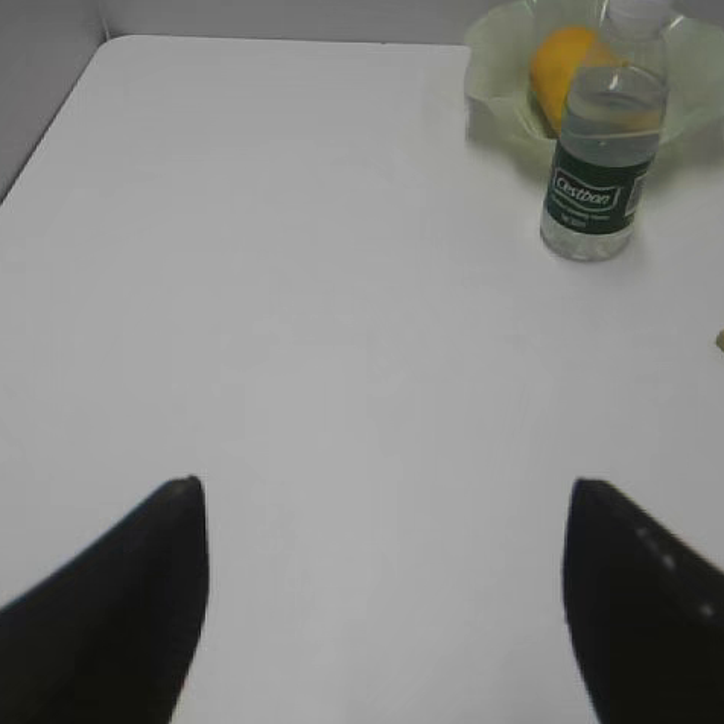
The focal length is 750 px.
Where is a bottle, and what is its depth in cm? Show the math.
Pixel: (607, 142)
Edges: (563, 114), (659, 135)
Apparent size = sqrt((659 - 563)^2 + (135 - 114)^2) = 98 px
True size ≈ 5.5 cm
Depth = focal length * true size / apparent size = 750 * 5.5 / 98 = 42.1 cm
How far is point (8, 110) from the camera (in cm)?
54.9
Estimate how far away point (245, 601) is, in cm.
34.7
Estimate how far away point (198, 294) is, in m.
0.479
